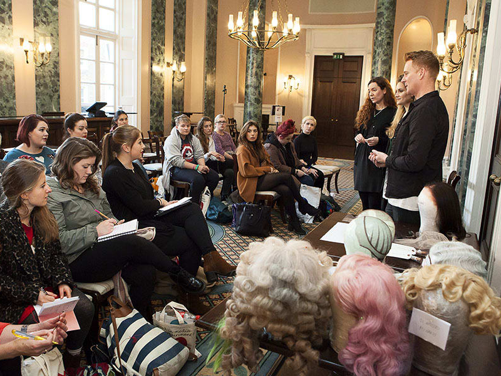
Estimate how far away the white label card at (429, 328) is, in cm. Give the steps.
Edges: (410, 319), (448, 337)
Actual span ~ 12.8 cm
Apparent span = sqrt((448 - 410)**2 + (337 - 319)**2) = 42 px
Focal length ~ 430 px
Distance = focal length * actual span / apparent span = 430 * 12.8 / 42 = 131.0 cm
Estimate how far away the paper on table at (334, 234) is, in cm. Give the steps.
Edges: (320, 238), (343, 243)
Actual span ~ 14.9 cm
Apparent span = sqrt((343 - 320)**2 + (243 - 238)**2) = 24 px
Distance = focal length * actual span / apparent span = 430 * 14.9 / 24 = 267.0 cm
